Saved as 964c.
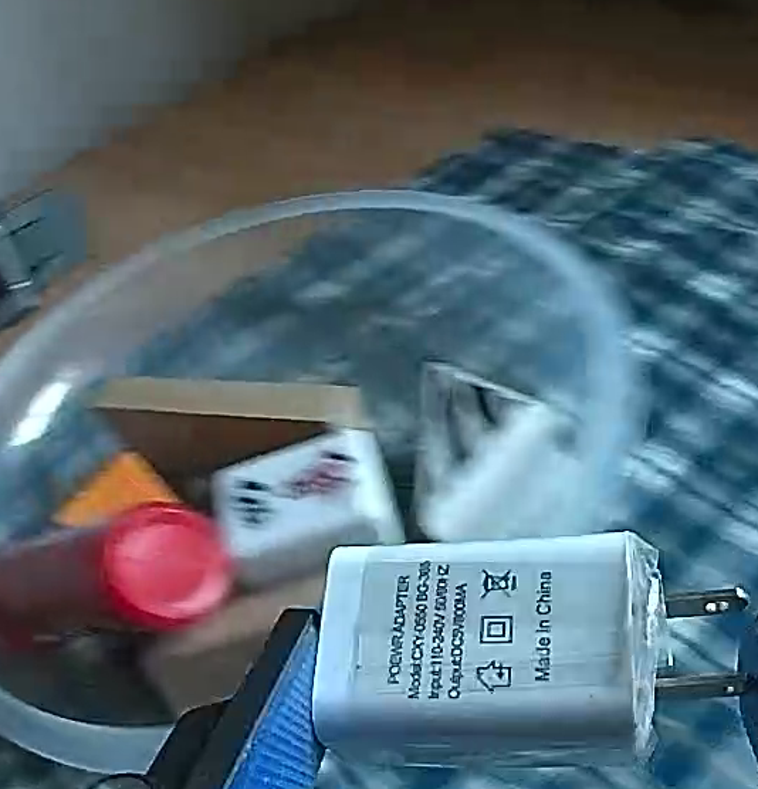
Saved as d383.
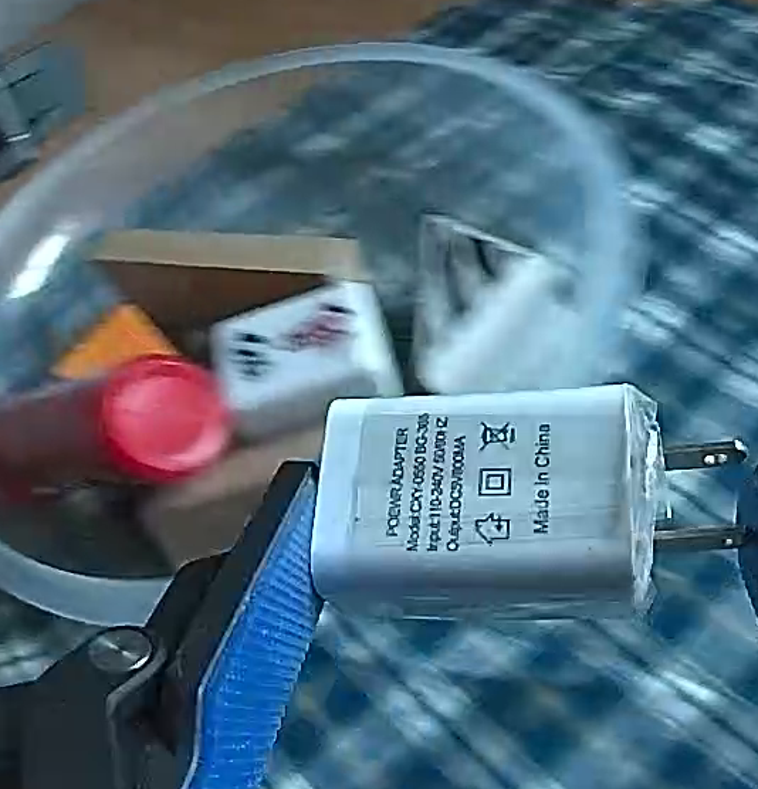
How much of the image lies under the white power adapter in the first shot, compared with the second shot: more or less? less
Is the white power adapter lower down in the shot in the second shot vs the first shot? no
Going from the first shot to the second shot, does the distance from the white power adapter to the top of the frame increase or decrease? decrease
